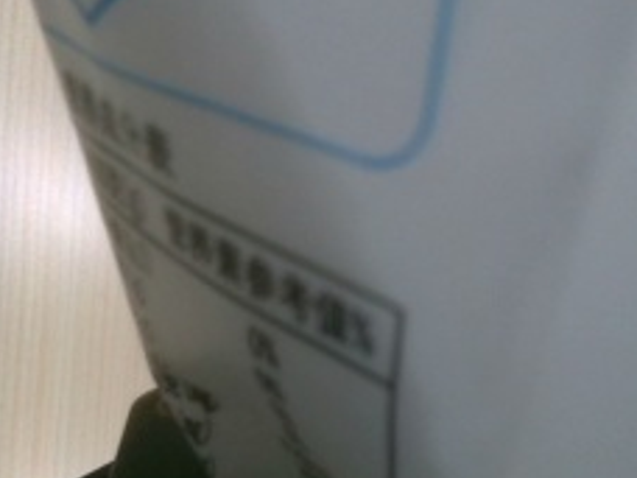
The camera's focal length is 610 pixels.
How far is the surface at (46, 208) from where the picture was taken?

About 25.6 cm

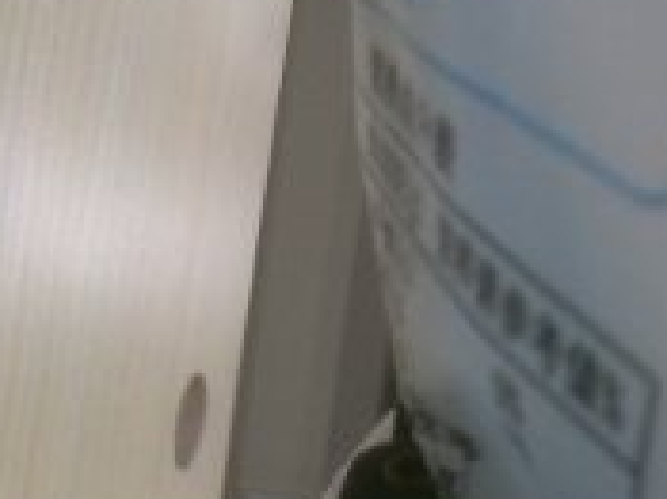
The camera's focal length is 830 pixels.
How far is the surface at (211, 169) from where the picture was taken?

About 41.6 cm

